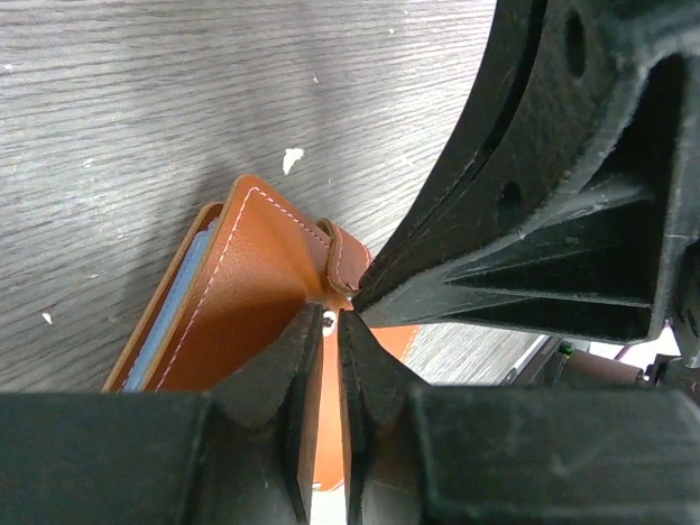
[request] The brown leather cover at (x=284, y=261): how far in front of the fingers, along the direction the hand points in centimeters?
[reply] 0.6 cm
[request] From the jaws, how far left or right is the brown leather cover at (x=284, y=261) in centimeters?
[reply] 1.2 cm to the left
